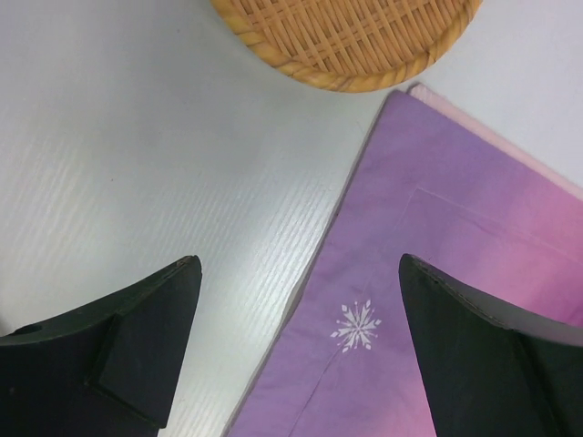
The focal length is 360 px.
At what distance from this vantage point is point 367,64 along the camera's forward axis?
198 mm

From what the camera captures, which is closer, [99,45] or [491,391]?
[491,391]

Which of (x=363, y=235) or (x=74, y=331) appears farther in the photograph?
(x=363, y=235)

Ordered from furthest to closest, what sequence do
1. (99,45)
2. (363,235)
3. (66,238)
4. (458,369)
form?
1. (363,235)
2. (66,238)
3. (99,45)
4. (458,369)

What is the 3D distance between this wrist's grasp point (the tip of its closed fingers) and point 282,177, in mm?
84

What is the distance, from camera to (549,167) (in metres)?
0.283

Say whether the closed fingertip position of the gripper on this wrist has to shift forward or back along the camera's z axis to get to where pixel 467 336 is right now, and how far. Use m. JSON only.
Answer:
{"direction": "back", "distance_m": 0.061}

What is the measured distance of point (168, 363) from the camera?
114 mm

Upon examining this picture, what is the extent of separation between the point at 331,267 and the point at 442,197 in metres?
0.097

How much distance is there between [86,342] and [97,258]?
147 mm

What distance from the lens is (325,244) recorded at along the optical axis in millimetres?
240

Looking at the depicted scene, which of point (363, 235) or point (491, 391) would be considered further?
point (363, 235)

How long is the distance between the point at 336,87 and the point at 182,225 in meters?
0.117

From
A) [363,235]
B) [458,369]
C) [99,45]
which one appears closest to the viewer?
[458,369]

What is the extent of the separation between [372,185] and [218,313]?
0.132 m

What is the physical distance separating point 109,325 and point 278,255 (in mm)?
156

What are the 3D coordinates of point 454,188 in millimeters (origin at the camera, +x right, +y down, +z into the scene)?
(116, -23, 260)

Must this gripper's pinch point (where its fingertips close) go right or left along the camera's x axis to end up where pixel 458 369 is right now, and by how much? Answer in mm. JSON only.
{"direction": "right", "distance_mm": 42}

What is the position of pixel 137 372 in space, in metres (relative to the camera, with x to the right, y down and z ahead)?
(-0.042, 0.040, 0.093)

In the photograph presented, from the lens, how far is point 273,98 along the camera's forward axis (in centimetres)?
20.5

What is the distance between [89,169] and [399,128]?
0.609 ft

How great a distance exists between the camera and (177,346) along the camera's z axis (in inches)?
4.81

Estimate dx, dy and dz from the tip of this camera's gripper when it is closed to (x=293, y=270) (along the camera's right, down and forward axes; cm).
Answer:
(-0.3, 1.6, 9.1)

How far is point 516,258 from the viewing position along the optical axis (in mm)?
299

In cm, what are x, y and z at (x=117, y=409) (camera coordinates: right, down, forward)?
(-4.2, 4.5, 8.3)

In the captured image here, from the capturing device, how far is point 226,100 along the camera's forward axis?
0.197 m

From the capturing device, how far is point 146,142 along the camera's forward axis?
0.191m
